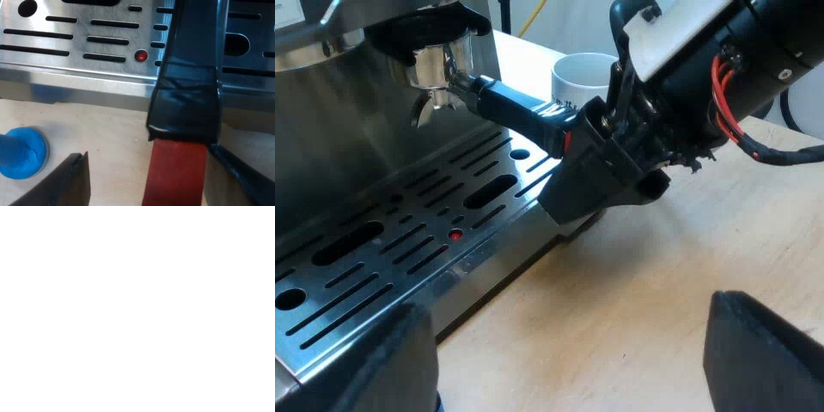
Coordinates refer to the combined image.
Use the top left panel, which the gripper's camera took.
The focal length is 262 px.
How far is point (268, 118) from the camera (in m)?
0.21
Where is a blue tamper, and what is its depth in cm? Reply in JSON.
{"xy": [21, 152], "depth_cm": 23.9}
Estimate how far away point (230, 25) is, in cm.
21.3
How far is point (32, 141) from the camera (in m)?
0.25
